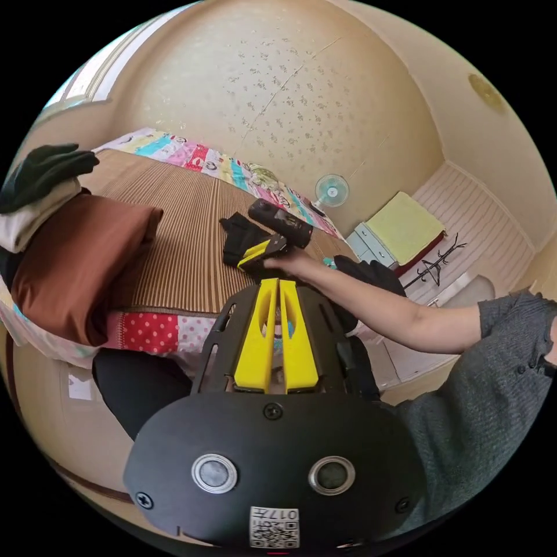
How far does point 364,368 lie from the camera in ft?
1.976

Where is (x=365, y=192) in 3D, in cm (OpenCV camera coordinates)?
(134.5, -143.8, 214.5)

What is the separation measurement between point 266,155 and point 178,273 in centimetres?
174.5

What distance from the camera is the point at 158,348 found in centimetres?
26.3

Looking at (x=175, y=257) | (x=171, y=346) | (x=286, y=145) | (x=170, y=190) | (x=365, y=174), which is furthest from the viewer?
(x=365, y=174)

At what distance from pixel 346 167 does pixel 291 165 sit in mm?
783

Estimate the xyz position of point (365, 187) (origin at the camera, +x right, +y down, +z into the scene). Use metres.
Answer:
(1.299, -1.487, 2.057)

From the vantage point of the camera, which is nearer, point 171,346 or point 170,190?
point 171,346

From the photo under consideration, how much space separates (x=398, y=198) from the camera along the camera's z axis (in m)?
2.203

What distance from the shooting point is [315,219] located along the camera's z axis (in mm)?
1571

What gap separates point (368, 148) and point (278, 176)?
4.354 ft

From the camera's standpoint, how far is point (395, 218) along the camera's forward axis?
223.4 cm

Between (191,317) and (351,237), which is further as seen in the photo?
(351,237)

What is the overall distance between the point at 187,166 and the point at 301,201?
4.438 feet

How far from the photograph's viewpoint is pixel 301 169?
1.677m

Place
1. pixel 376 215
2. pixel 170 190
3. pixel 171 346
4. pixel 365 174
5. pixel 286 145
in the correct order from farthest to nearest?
pixel 376 215 → pixel 365 174 → pixel 286 145 → pixel 170 190 → pixel 171 346

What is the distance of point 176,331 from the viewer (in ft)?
0.979

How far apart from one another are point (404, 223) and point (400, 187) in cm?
73.6

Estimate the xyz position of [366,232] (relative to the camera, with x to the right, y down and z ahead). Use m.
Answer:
(1.468, -0.879, 2.479)

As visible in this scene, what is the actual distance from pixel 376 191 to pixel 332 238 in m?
1.696

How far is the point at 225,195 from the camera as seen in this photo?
78.4cm

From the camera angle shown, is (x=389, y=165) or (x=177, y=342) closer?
(x=177, y=342)

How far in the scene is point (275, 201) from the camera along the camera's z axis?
1241 millimetres
